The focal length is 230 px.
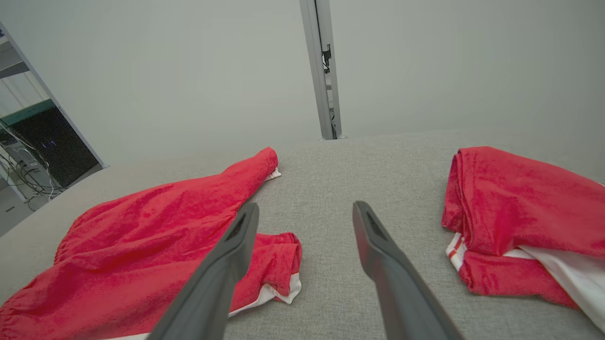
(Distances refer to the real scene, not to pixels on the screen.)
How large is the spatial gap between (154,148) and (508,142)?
1037 millimetres

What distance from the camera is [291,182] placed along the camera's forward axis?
1.135ft

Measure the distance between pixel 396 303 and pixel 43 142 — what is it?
68.73 inches

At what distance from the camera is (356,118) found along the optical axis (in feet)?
2.344

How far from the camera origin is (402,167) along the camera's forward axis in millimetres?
327

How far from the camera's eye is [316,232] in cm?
25.7

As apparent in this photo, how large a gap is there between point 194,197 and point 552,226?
0.367 metres

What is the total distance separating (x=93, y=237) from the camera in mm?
268

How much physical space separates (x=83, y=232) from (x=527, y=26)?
0.910 metres

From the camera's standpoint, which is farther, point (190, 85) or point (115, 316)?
point (190, 85)

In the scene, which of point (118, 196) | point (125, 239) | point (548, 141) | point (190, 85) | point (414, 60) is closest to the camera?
point (125, 239)

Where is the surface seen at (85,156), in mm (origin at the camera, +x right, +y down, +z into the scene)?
(-1260, -186, 1319)

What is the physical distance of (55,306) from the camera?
22.0 cm

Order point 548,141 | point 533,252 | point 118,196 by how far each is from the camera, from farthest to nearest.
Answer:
point 118,196 > point 548,141 > point 533,252

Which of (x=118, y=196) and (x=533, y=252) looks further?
(x=118, y=196)

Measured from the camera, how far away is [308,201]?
30.0 cm

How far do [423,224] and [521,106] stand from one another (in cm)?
63.3

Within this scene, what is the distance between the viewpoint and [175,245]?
10.27 inches

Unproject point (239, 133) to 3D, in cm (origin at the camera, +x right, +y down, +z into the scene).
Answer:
(-21.4, -18.7, 79.4)

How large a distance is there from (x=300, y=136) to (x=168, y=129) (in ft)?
1.572

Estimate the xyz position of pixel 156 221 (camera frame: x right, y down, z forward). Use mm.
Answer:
(-187, 42, 296)

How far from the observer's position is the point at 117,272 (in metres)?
0.246

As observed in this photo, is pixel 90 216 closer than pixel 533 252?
No
